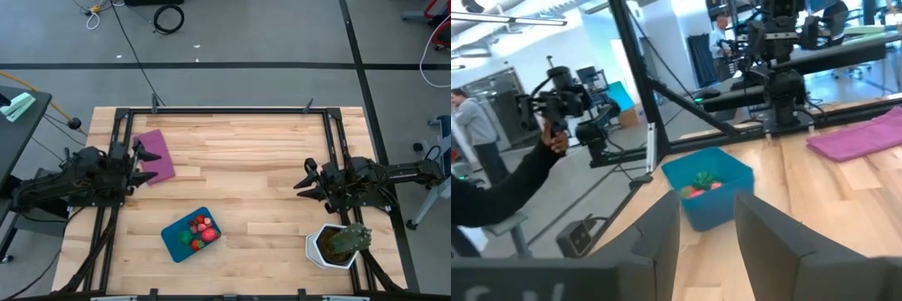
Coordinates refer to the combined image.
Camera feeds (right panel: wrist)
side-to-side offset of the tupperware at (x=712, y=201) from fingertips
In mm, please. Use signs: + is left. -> -31
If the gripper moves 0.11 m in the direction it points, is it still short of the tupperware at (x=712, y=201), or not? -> Yes.
